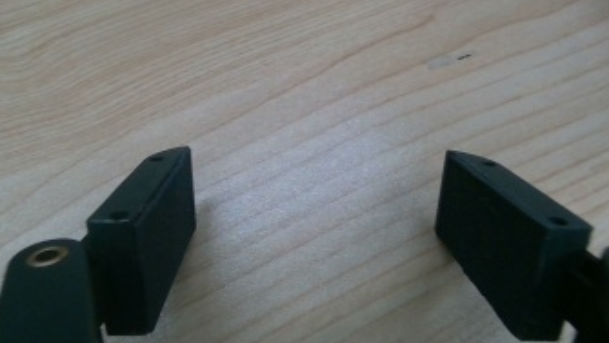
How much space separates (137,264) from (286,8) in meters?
0.115

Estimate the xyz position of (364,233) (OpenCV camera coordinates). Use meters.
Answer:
(0.016, 0.017, 0.109)

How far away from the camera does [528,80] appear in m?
0.136

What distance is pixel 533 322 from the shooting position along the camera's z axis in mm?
70

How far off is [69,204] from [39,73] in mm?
52

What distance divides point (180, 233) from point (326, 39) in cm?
9.0

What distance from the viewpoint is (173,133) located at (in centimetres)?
11.9

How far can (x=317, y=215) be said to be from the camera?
4.34 inches

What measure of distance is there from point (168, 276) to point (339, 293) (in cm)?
4.4

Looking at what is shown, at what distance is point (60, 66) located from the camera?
0.127 m

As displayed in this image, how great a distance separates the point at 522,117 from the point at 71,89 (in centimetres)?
14.6

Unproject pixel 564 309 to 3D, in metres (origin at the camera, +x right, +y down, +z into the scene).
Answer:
(0.042, 0.022, 0.068)

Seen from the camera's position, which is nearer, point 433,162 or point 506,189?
point 506,189

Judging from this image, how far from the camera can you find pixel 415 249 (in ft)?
0.353

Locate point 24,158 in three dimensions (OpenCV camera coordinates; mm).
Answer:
(-83, -4, 111)

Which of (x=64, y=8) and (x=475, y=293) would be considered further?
(x=64, y=8)

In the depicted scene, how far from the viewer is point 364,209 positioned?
112 millimetres

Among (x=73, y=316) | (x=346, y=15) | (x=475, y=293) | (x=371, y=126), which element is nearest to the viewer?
(x=73, y=316)

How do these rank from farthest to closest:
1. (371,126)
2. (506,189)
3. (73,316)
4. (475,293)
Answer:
(371,126) > (475,293) > (506,189) > (73,316)

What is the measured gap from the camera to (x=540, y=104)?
0.132 meters

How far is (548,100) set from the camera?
5.23 inches

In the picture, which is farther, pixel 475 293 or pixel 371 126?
pixel 371 126

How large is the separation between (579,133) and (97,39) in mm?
163
